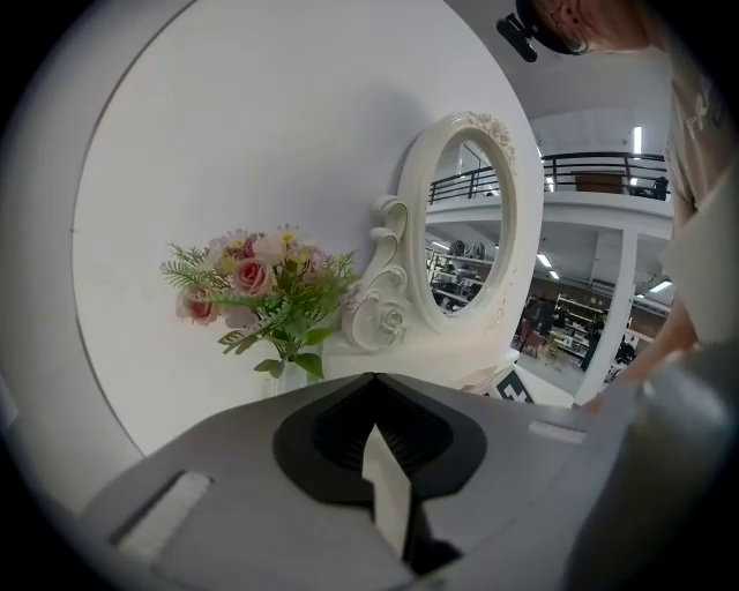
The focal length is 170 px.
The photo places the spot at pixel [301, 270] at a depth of 17.9 cm.
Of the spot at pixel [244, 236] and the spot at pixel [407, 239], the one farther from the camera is the spot at pixel [407, 239].
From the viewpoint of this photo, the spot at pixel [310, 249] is 17.5 cm away.
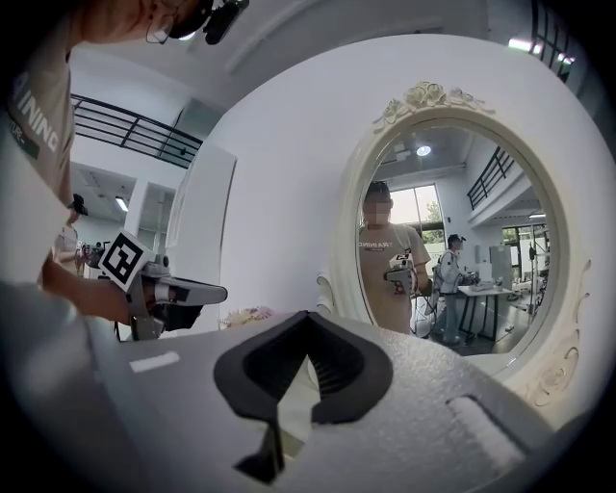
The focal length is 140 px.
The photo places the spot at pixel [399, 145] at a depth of 27.4 cm.
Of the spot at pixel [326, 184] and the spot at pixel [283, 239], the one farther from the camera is the spot at pixel [283, 239].
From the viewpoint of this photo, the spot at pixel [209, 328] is 64.6 cm away.
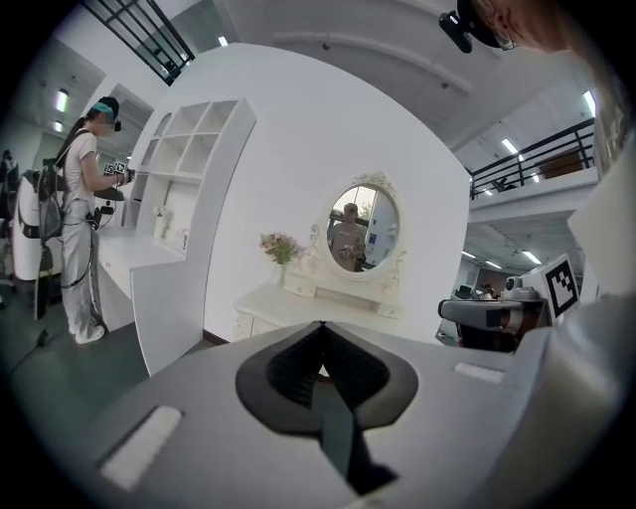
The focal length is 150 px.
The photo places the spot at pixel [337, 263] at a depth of 91.2 cm.
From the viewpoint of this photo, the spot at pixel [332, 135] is 89.0 cm away.
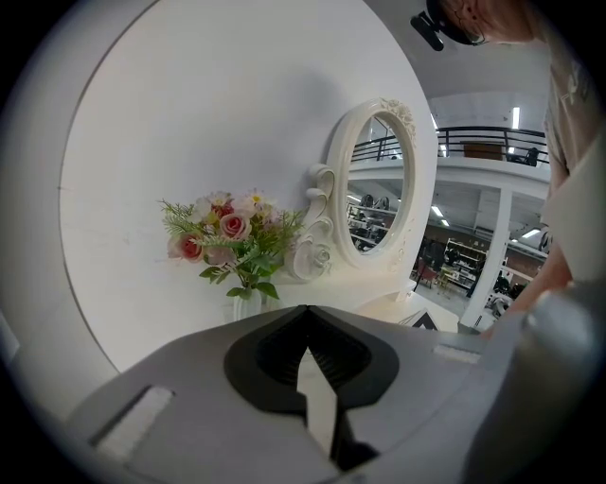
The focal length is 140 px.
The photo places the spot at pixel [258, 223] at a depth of 20.1 cm.
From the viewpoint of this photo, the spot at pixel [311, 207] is 36.5 cm away.
